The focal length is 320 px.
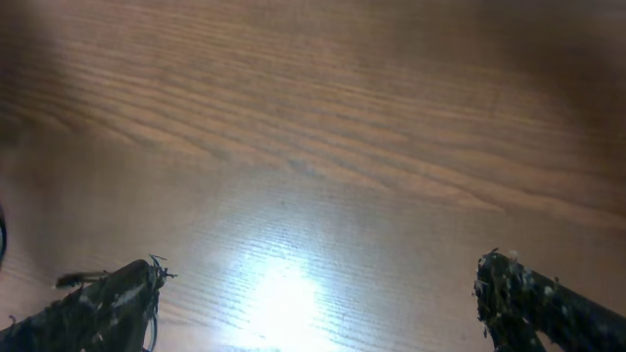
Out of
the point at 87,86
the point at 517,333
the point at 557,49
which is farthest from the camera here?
the point at 87,86

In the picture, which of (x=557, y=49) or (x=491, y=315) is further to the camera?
(x=557, y=49)

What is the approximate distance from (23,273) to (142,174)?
0.622 ft

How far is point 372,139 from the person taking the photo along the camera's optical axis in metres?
0.31

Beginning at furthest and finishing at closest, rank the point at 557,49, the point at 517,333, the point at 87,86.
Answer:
1. the point at 87,86
2. the point at 557,49
3. the point at 517,333

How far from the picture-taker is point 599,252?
0.961 feet

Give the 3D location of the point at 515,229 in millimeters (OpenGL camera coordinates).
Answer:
(189, -50, -300)

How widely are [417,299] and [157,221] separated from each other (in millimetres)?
279

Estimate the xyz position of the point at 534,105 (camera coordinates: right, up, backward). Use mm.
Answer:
(202, 65, -290)

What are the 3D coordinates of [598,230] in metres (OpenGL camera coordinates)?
(0.261, -0.049, -0.292)

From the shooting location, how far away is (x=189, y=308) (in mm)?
341

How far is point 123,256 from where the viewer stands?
345 millimetres

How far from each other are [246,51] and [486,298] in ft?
0.98

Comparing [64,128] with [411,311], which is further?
[64,128]

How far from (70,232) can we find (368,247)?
32.5cm

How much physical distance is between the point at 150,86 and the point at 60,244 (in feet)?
0.67

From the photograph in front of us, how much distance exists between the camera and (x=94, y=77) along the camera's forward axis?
335mm

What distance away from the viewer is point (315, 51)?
309 millimetres

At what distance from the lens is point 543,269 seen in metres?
0.30

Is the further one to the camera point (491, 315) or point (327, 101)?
point (327, 101)

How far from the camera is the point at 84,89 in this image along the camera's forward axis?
33.7cm

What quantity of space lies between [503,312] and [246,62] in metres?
0.30

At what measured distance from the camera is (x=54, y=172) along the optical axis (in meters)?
0.35
